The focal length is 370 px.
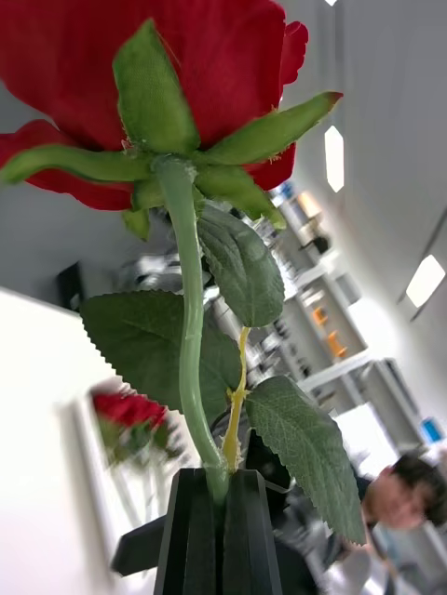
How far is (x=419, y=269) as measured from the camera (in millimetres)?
4329

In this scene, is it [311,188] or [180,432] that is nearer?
[180,432]

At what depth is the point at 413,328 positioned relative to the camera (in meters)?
5.313

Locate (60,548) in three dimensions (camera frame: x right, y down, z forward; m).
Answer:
(-0.225, 0.353, 0.505)

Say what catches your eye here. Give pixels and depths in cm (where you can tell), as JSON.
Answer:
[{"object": "white box", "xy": [86, 447], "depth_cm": 62.7}, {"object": "red flower", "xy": [140, 75]}]

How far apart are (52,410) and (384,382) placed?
5234 mm

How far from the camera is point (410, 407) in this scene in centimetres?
484.0

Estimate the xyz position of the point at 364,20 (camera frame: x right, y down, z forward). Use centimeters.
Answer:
(124.8, -242.4, 315.0)

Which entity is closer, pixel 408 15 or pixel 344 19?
pixel 408 15

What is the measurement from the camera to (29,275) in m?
2.095

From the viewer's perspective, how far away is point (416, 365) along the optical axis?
202.14 inches

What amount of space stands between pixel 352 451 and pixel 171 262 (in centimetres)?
185.0

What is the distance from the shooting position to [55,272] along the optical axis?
2374 millimetres

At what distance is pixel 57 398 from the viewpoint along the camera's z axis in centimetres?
64.7

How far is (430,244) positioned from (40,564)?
4254 millimetres

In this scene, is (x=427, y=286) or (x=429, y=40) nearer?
(x=429, y=40)

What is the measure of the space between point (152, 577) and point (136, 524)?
99 millimetres

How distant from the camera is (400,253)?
15.152 ft
